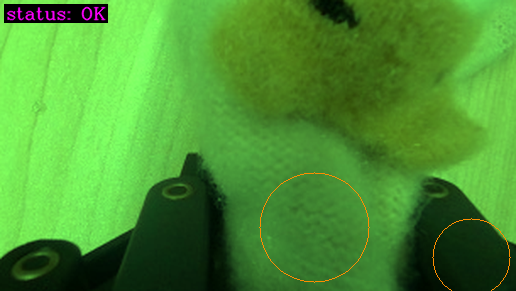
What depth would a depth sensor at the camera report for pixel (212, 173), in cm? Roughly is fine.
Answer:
around 8 cm
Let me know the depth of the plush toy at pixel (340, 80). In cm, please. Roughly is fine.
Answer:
around 7 cm
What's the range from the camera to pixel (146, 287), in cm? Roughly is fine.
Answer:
around 6 cm
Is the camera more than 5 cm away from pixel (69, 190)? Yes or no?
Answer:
yes
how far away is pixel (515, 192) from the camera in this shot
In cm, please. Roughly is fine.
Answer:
around 11 cm
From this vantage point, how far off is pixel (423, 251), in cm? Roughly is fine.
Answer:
around 7 cm
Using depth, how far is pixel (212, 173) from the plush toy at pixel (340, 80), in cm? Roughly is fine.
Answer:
around 3 cm
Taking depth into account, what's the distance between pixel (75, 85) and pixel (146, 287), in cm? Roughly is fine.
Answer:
around 9 cm
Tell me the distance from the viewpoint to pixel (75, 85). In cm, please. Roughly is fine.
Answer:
around 12 cm
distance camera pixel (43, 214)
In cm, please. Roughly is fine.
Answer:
around 11 cm
